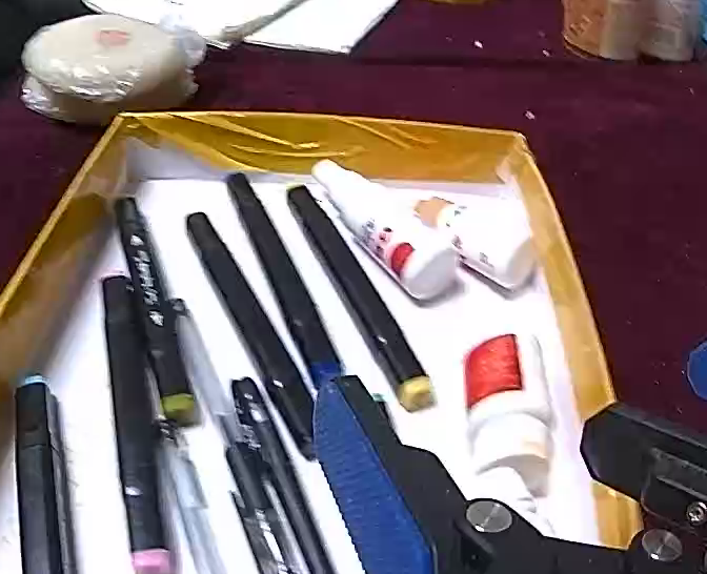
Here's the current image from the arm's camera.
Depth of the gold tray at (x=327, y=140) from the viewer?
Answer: 34.5 centimetres
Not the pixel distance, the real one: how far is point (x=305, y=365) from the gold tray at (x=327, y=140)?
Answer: 14.0 centimetres
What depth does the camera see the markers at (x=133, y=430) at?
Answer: 21.8 centimetres
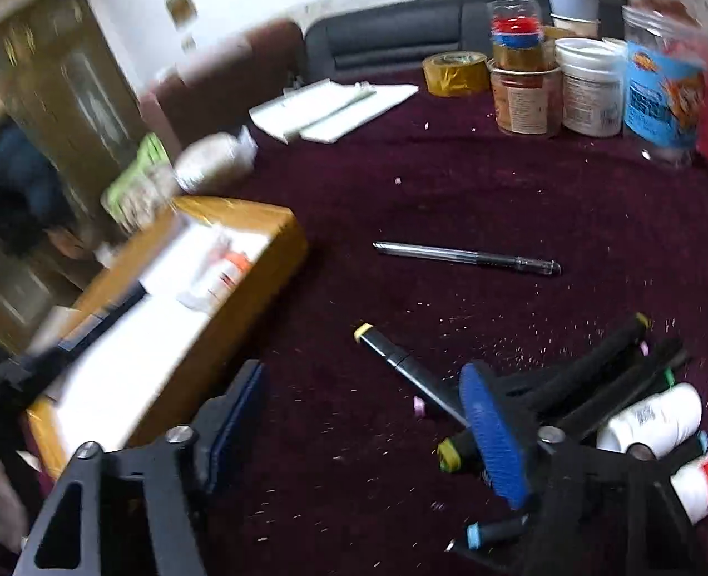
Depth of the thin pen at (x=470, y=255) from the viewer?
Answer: 23.9 centimetres
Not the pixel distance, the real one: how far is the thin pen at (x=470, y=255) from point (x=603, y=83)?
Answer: 25.2 centimetres
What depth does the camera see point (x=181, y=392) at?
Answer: 22.3 centimetres
